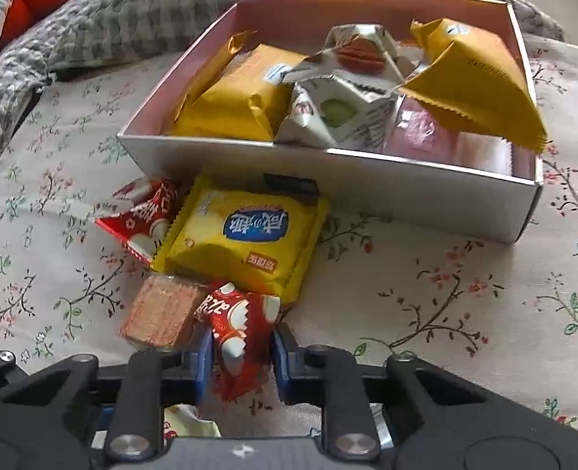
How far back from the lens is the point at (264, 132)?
Approximately 0.215 metres.

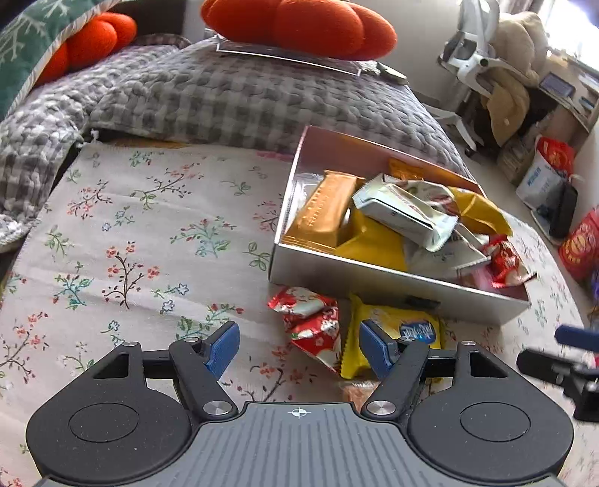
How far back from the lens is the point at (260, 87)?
Approximately 0.302 metres.

